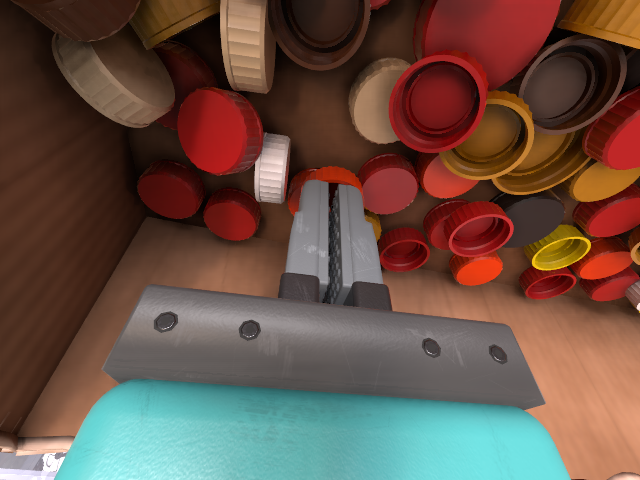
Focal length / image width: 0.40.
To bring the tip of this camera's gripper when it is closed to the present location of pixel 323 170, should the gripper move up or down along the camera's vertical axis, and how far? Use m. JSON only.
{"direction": "up", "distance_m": 0.019}

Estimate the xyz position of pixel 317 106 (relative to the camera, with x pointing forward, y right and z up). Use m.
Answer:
(0.119, -0.001, 0.058)

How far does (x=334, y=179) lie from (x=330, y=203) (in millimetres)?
24

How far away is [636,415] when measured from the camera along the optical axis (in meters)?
0.17

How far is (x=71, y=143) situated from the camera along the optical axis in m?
0.10

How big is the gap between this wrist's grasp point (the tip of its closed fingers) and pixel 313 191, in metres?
0.02

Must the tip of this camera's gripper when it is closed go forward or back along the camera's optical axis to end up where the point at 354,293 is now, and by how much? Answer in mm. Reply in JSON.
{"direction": "back", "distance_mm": 51}

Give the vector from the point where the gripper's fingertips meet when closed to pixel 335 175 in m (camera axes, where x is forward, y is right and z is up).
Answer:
(-0.012, 0.004, 0.016)

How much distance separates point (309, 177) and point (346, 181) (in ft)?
0.06

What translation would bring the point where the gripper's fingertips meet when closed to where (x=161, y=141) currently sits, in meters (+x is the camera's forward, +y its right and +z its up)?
(0.000, -0.079, 0.035)

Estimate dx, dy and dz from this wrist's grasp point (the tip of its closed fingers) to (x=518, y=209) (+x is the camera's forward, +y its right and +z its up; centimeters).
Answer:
(1.1, 10.1, 0.4)

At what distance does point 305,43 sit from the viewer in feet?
0.31

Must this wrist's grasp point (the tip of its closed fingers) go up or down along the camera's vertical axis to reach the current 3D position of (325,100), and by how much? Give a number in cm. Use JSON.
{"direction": "up", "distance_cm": 4.8}

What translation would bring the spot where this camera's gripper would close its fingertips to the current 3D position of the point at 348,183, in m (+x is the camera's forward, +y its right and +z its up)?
(-0.013, 0.010, 0.012)

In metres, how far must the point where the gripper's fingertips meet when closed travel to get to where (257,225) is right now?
0.04

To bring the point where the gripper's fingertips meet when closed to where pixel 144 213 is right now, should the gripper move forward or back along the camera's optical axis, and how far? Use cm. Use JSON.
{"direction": "forward", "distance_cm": 3.0}

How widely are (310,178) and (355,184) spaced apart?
0.067 feet

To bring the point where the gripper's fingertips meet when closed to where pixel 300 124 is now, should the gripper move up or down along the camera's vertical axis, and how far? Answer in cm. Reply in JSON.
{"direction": "up", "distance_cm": 4.1}

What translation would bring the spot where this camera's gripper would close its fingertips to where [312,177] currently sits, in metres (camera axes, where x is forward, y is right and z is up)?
(-0.008, -0.006, 0.016)

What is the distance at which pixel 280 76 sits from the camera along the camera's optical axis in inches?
4.38
